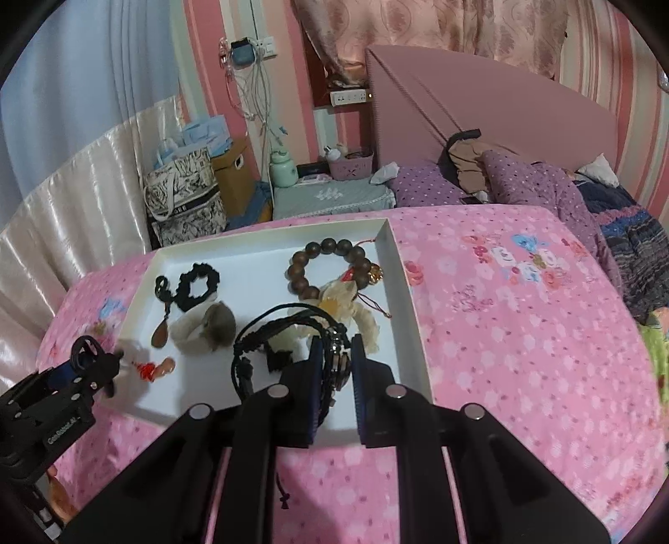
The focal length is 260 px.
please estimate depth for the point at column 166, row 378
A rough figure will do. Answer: about 221 mm
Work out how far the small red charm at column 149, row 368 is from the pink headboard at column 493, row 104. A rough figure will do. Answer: about 1391 mm
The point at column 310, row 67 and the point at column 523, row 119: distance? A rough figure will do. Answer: about 1020 mm
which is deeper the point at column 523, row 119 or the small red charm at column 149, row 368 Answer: the point at column 523, row 119
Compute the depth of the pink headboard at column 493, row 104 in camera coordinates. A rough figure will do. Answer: about 800 mm
